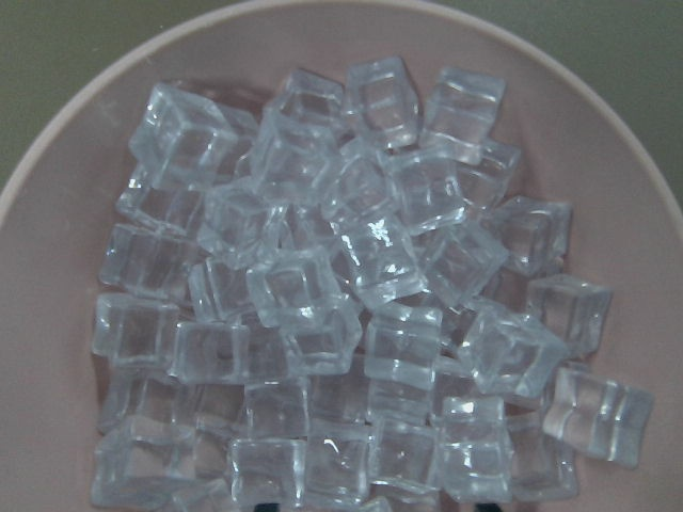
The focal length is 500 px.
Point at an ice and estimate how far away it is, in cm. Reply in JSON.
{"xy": [380, 100], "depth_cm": 16.3}
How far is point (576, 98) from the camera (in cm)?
14.6
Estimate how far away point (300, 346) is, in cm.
16.9
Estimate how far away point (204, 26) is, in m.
0.14
